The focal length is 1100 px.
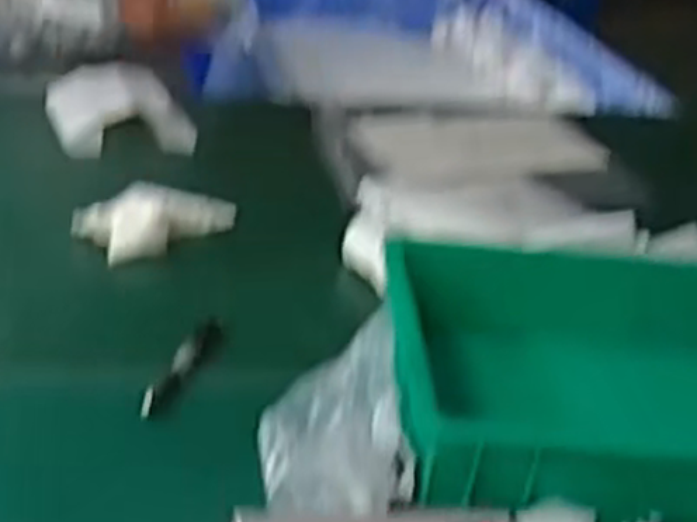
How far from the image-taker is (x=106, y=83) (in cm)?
118.1

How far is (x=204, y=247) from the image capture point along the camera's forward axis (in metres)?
0.984

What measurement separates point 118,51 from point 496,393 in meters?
0.710

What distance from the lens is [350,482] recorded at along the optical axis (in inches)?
26.48

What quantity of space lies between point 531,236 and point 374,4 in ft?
3.541

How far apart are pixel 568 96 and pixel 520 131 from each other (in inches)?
16.10

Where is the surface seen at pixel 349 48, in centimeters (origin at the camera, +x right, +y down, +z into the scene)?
(-0.1, -35.5, 186.7)

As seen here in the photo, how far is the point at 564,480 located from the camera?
68.2cm

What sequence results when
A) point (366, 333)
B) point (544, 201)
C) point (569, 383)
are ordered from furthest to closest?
point (544, 201) > point (569, 383) > point (366, 333)

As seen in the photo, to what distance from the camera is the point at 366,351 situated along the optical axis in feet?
2.289

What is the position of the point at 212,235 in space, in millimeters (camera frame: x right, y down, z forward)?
(-124, -24, 1005)

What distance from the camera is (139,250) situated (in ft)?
3.080

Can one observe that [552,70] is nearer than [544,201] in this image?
No

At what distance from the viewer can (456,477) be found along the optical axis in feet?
2.207

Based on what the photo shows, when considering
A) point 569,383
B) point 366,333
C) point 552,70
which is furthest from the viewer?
point 552,70

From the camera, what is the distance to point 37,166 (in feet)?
4.413

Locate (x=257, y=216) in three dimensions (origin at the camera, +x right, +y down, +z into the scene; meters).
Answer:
(-0.085, -0.042, 1.034)

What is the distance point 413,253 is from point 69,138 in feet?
1.366

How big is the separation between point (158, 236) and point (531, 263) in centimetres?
31.2

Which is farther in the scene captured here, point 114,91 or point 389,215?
point 114,91

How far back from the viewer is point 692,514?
2.304ft

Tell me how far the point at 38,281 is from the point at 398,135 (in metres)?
0.486

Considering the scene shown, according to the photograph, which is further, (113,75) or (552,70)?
(552,70)
